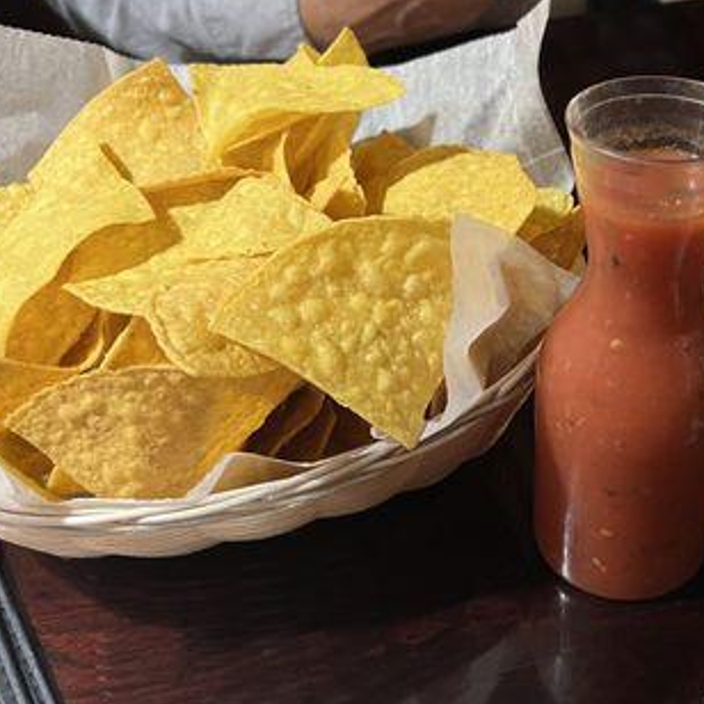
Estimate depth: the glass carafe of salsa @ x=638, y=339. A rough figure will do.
0.53 m or so.
